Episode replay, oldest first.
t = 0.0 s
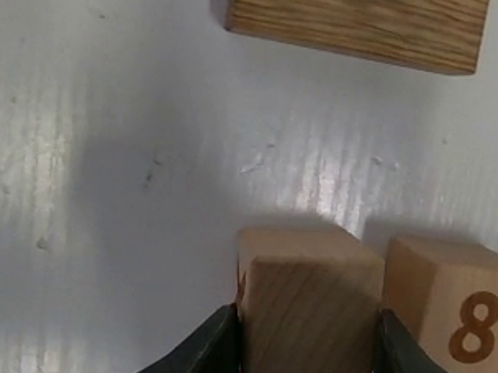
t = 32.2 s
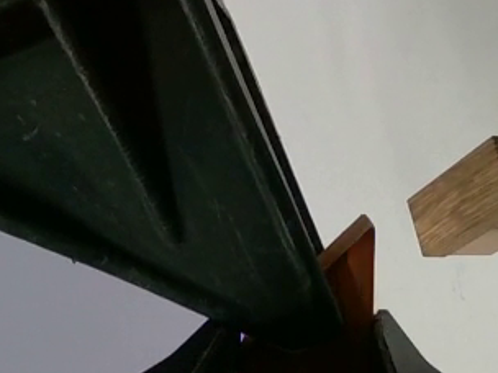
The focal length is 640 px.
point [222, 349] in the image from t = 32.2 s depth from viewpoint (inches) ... 4.8
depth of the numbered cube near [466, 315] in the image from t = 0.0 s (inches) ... 5.6
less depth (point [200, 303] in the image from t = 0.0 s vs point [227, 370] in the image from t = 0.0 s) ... point [227, 370] in the image from t = 0.0 s
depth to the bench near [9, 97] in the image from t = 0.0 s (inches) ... 6.0
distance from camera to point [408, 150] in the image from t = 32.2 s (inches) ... 20.5
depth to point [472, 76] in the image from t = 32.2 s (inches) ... 18.2
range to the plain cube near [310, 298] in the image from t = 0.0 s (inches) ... 5.3
